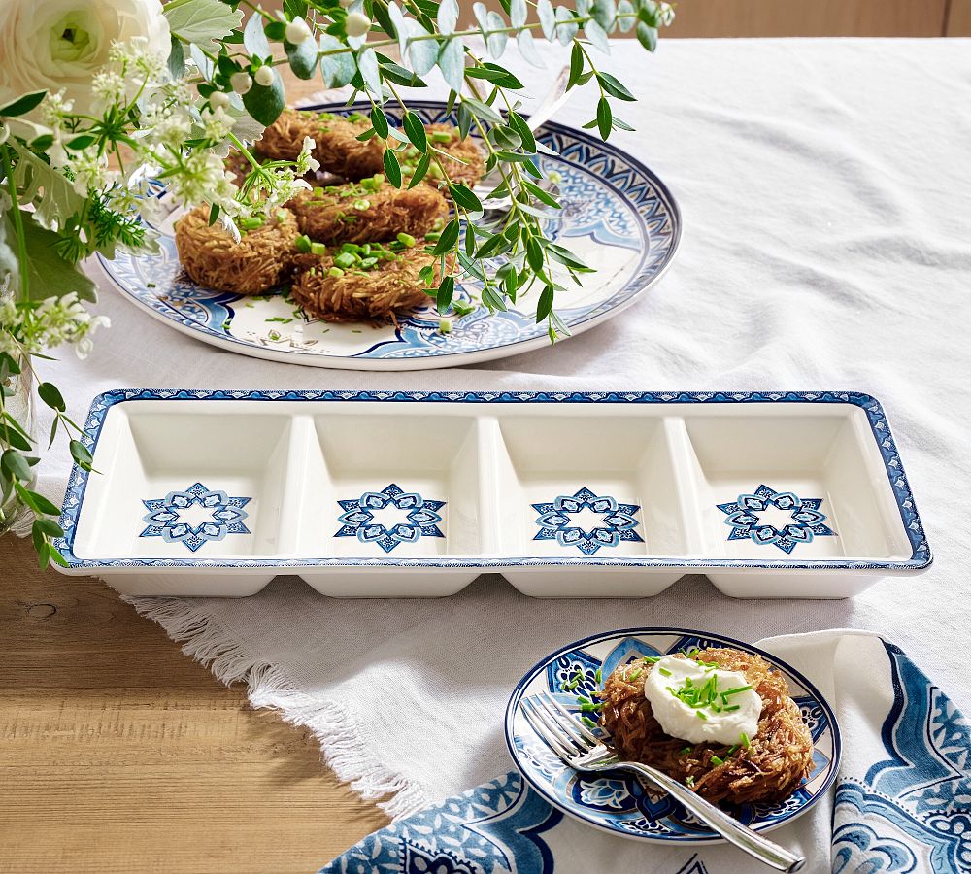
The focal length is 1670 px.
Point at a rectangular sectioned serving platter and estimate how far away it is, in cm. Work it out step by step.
Position in the image: (492, 491)
Endpoints: (71, 491), (907, 491)
Apparent span = 907 - 71 = 836 px
Actual span ≈ 39.5 cm
Distance from the camera = focal length × actual span / apparent span = 1670 × 39.5 / 836 = 78.9 cm
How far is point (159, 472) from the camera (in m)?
0.804
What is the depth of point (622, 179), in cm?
103.9
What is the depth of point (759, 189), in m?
1.062
